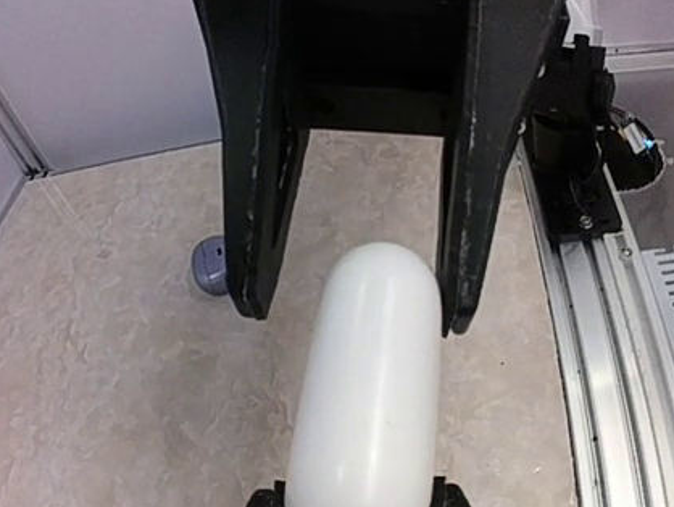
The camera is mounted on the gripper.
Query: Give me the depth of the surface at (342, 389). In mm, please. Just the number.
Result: 85
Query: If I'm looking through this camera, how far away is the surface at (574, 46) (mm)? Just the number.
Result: 407
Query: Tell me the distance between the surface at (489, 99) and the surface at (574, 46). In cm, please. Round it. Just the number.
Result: 37
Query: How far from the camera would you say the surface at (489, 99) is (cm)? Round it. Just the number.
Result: 10
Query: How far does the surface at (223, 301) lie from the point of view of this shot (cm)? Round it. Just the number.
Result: 53
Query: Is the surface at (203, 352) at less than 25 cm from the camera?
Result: no
